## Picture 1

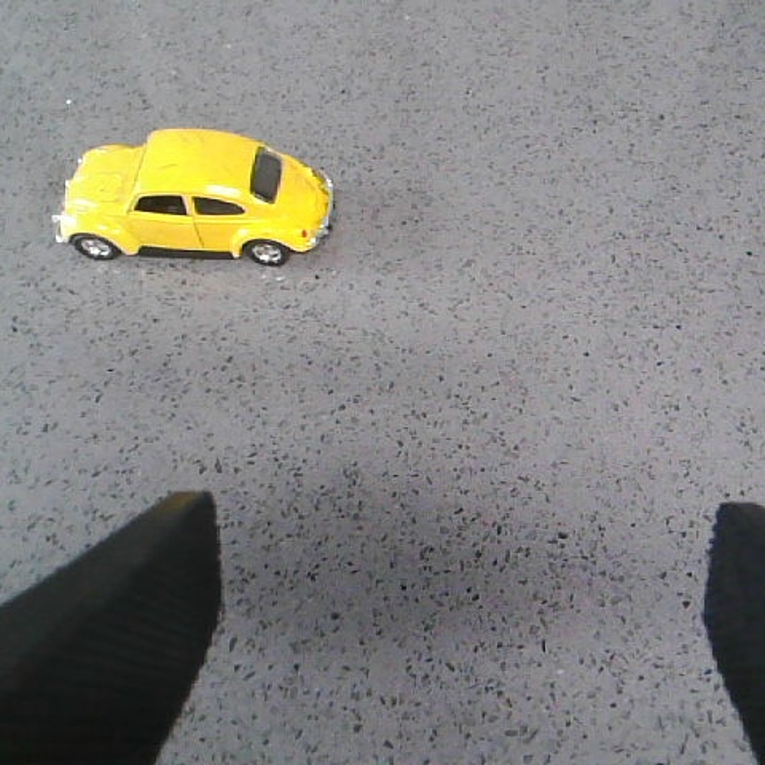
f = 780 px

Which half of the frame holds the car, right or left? Left
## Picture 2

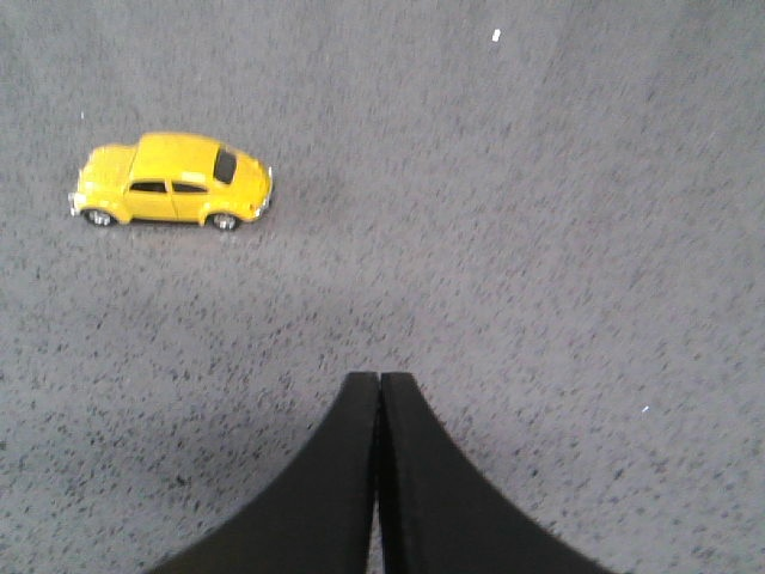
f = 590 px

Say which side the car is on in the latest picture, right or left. Left
